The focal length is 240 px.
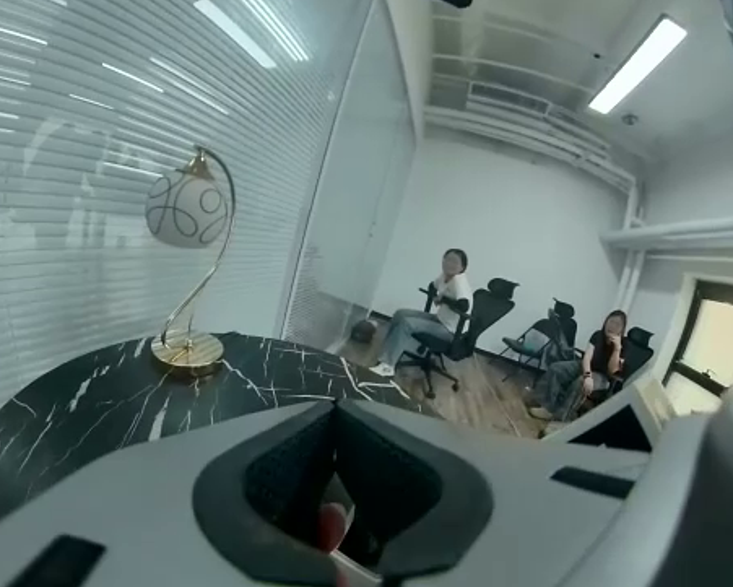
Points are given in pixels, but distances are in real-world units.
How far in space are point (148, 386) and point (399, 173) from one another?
237.1cm

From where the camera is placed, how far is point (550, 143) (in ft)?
7.229

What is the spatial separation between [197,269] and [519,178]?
334.9cm

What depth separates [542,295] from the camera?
2.711 metres

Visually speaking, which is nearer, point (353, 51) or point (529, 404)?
point (353, 51)

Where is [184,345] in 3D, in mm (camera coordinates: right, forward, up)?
(-360, 410, -111)

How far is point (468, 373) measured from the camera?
7.846 feet

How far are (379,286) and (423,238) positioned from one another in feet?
2.569

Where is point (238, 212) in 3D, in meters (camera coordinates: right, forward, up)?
(-0.347, 0.588, 0.220)

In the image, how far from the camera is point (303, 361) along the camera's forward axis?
571 millimetres

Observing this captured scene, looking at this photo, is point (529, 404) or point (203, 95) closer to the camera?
point (203, 95)

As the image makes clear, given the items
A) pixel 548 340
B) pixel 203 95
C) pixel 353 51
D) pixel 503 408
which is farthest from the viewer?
pixel 548 340

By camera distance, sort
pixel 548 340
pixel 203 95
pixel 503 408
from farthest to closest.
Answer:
pixel 548 340, pixel 503 408, pixel 203 95

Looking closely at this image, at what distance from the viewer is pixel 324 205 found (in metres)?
1.032

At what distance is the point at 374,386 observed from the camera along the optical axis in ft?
1.870

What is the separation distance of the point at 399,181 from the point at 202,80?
2.162 m

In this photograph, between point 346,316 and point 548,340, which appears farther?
point 548,340

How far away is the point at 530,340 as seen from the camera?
2658 mm

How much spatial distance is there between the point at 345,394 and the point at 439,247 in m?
2.602

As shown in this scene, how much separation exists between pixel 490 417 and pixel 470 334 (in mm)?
672

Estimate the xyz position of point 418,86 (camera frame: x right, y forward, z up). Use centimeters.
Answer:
(54.8, 188.2, 194.4)

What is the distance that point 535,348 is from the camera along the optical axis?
8.544 feet

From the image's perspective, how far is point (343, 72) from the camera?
2.567 feet
